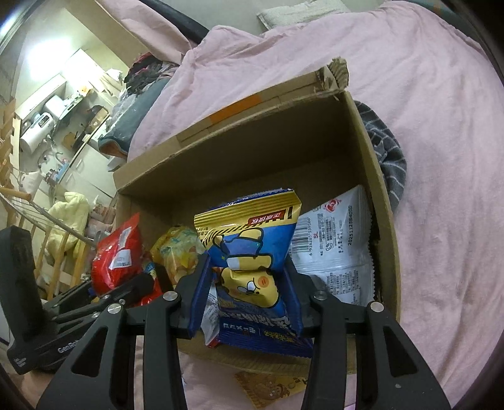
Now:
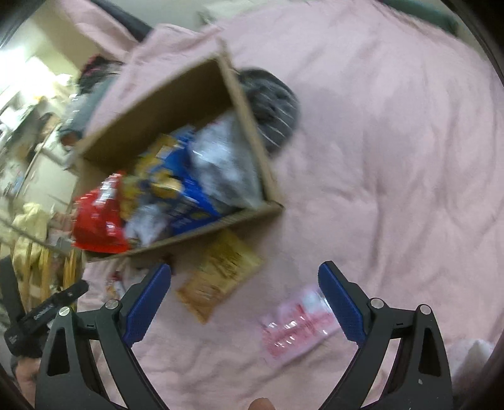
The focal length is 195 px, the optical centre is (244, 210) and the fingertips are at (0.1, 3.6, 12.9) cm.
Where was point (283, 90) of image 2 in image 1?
[393, 142]
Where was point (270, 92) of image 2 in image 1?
[380, 144]
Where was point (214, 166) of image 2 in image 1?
[322, 281]
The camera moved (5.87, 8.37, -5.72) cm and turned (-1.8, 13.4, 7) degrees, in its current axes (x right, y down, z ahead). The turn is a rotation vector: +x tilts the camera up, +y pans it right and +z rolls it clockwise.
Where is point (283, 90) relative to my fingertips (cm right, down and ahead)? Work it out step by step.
In image 1: (393, 142)
Lens distortion: too large to triangulate
Depth ≈ 25.7 cm
Right of the camera ≈ 6.1 cm
Down from the camera ≈ -18.5 cm
Offset = (right, down, depth) - fingertips = (6.1, -18.5, 25.7) - (0.1, 3.6, 12.9) = (6.0, -22.1, 12.8) cm
Would closing now pinch that exact spot? no
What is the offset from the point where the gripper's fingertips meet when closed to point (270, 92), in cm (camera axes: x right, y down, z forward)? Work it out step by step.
In image 1: (380, 144)
Lens distortion: too large to triangulate
Depth ≈ 25.3 cm
Right of the camera ≈ 3.9 cm
Down from the camera ≈ -17.6 cm
Offset = (right, down, depth) - fingertips = (3.9, -17.6, 25.3) - (0.1, 3.6, 12.9) = (3.8, -21.2, 12.4) cm
Would closing now pinch that exact spot? no
